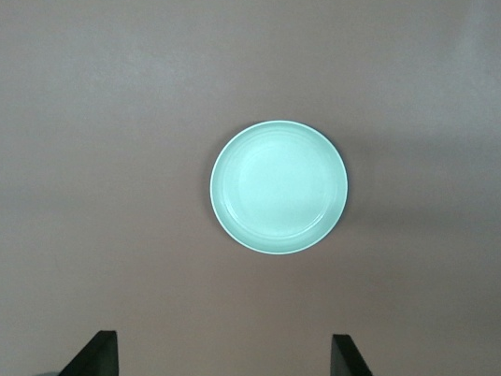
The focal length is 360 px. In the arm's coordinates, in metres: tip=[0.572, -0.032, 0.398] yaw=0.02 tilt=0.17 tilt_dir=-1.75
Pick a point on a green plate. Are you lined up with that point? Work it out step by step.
Green plate: pixel (279, 178)
Where the gripper would land: (250, 188)
Error right in the picture ≈ 0.044 m
Error up in the picture ≈ 0.015 m
Picture right, in the arm's axes = (cos(yaw), sin(yaw)) = (cos(0.02), sin(0.02)) = (1.000, 0.020)
Picture up, in the arm's axes = (-sin(yaw), cos(yaw)) = (-0.020, 1.000)
Move = error right × picture right + error up × picture up = 0.044 × (1.000, 0.020) + 0.015 × (-0.020, 1.000) = (0.044, 0.016) m
Target = tip + move = (0.572, -0.032) + (0.044, 0.016) = (0.616, -0.016) m
Distance to move = √(0.044² + 0.016²) = 0.047 m
Lined up (within 0.02 m)? 0.047 ≥ 0.02, so no
